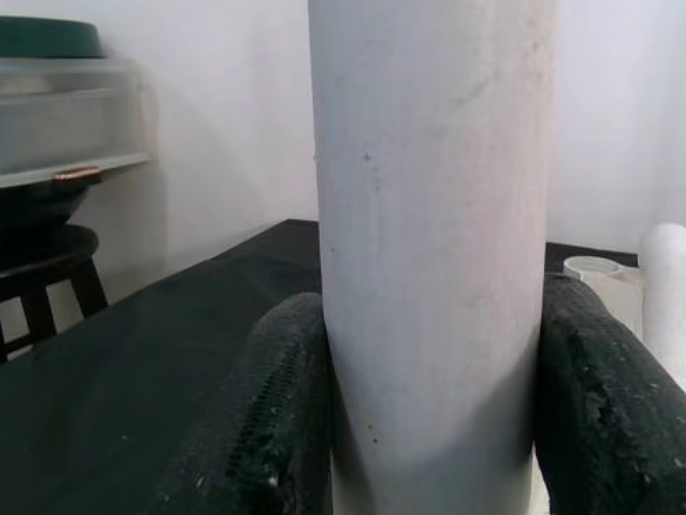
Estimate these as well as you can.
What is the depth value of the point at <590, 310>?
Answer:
It's 7.8 cm away.
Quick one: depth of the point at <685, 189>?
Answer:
Roughly 65.8 cm.
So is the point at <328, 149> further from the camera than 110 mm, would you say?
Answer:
No
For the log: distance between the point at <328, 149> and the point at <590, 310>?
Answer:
roughly 4.3 cm
